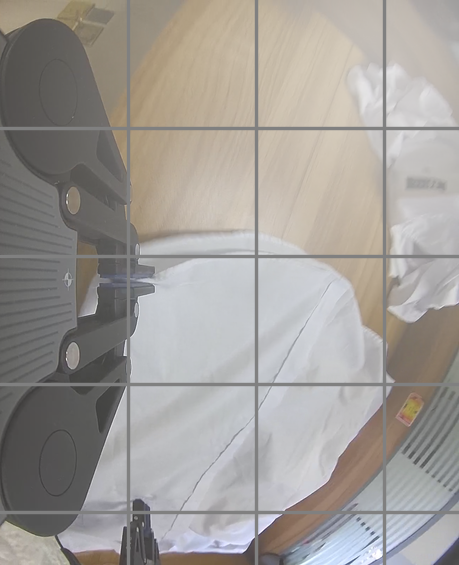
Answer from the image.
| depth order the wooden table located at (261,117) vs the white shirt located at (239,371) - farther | The white shirt |
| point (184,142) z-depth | 0.185 m |
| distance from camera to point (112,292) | 0.099 m |
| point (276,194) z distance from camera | 0.228 m |
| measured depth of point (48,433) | 0.047 m |
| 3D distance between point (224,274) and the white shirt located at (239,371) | 0.106 m |
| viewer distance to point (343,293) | 0.285 m |
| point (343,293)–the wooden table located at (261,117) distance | 0.212 m |
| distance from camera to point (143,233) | 0.195 m |
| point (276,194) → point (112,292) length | 0.182 m |
